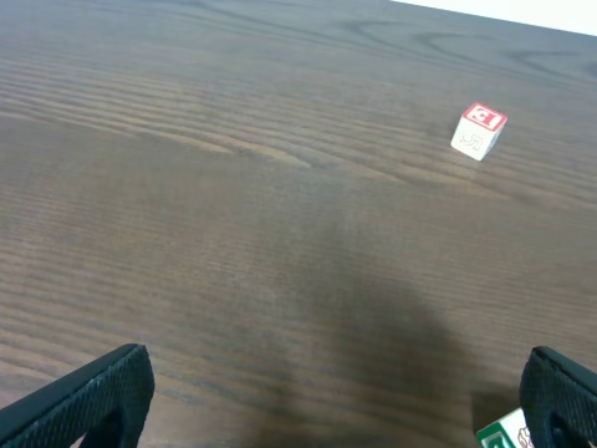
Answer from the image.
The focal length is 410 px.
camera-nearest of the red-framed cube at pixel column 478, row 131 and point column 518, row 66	red-framed cube at pixel column 478, row 131
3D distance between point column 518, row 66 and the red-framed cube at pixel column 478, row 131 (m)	0.193
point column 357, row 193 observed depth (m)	0.297
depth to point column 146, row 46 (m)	0.413
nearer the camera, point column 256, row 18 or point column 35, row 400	point column 35, row 400
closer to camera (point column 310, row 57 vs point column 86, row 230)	point column 86, row 230
